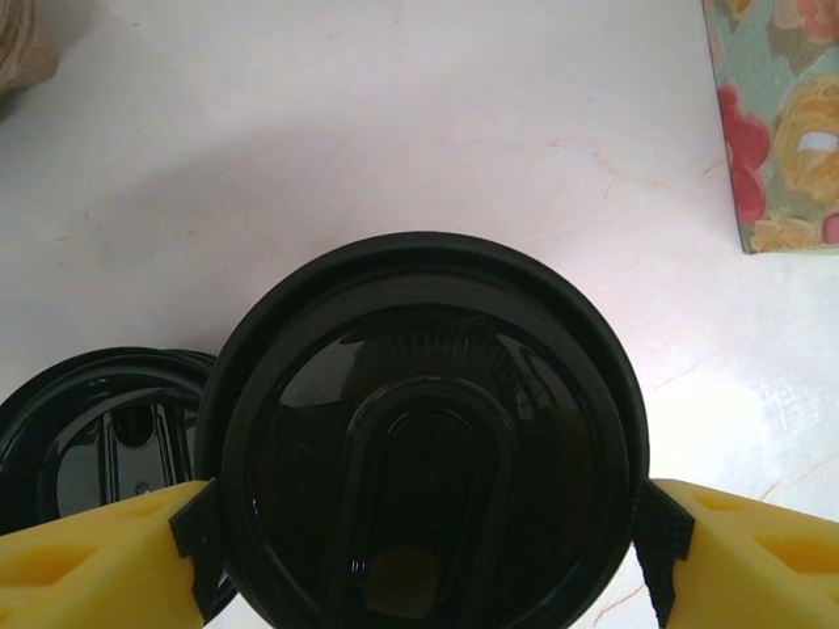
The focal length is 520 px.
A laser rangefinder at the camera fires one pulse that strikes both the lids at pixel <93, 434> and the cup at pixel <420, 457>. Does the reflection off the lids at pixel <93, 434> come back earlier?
no
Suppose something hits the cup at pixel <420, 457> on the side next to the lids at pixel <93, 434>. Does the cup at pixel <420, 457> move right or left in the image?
right
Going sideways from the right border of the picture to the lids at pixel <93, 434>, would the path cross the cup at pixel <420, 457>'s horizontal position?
yes
